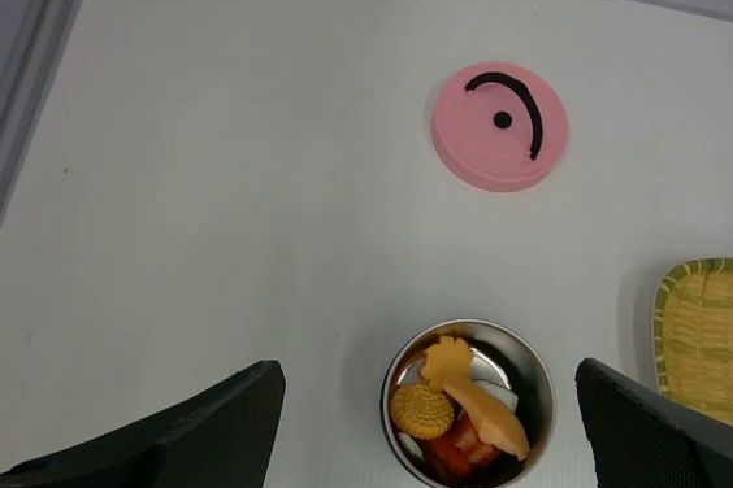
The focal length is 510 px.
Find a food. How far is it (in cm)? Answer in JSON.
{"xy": [420, 410], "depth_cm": 36.1}
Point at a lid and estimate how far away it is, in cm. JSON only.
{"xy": [501, 127], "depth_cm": 44.8}
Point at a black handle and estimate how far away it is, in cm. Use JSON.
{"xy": [489, 78], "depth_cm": 45.1}
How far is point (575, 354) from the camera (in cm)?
42.4
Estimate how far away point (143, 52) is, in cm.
44.1
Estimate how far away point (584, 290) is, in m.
0.440
